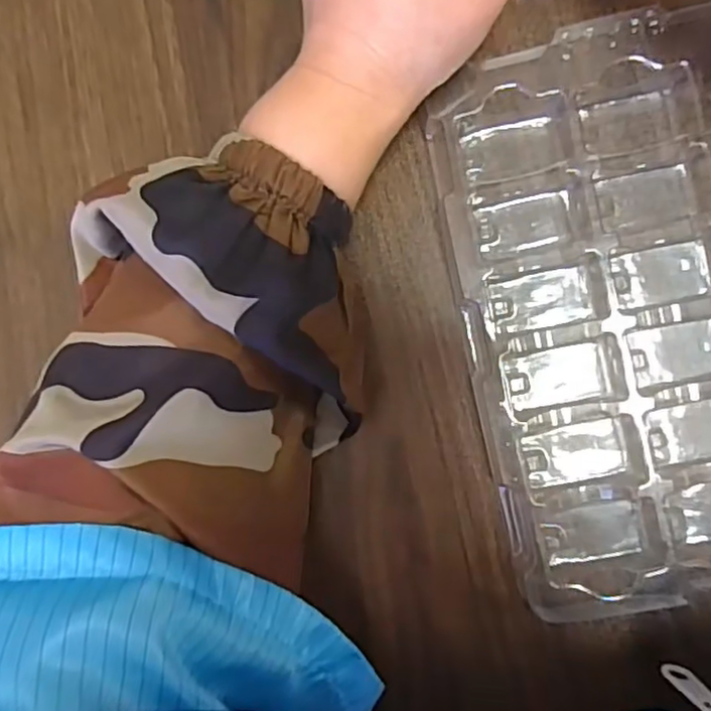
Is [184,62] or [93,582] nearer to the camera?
[93,582]

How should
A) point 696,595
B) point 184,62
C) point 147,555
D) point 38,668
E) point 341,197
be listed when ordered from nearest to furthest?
point 38,668
point 147,555
point 341,197
point 696,595
point 184,62

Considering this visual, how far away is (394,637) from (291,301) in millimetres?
143

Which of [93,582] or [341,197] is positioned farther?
[341,197]

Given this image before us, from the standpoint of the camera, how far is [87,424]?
197 millimetres

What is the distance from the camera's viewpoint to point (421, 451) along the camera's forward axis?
0.849 feet

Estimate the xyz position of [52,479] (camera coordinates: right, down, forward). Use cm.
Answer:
(-9.1, 3.7, 20.4)

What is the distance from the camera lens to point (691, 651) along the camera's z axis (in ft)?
0.803

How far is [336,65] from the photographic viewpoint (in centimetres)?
21.0

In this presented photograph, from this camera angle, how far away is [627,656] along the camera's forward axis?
247 millimetres

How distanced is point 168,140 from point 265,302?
11.3cm

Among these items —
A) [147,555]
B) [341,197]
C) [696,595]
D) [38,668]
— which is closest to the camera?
[38,668]

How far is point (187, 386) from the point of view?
0.203 m

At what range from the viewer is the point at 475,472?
0.841 feet

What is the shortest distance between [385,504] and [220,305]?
0.362ft

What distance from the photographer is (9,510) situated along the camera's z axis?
0.203 metres

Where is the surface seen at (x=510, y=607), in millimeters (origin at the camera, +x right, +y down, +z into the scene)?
(60, 97, 254)

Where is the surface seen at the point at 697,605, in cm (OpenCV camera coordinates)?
(12.8, 9.4, 24.5)

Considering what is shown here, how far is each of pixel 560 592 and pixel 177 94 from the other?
24.5 cm

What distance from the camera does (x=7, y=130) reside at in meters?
0.281

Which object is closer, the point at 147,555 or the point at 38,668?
the point at 38,668

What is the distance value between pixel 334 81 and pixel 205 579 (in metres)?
0.163

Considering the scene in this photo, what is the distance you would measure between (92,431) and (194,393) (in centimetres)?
3.1
